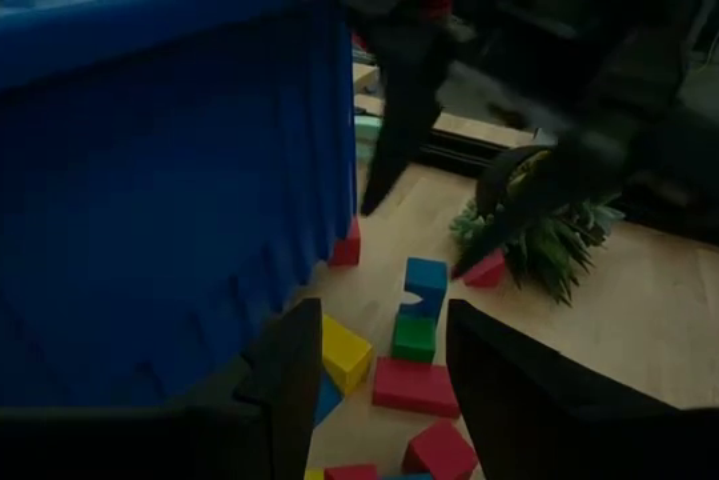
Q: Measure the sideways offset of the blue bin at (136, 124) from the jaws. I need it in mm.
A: Left 85 mm.
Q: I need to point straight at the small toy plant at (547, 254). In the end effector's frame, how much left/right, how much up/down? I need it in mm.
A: Right 162 mm / down 80 mm.
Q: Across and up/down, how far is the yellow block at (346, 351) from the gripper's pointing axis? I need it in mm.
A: Left 11 mm / down 114 mm.
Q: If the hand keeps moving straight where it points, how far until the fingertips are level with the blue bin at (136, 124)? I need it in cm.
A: 5.9 cm.
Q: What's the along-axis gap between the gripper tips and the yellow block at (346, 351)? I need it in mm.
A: 155 mm.
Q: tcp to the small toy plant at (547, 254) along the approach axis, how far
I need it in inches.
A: 9.9 in.
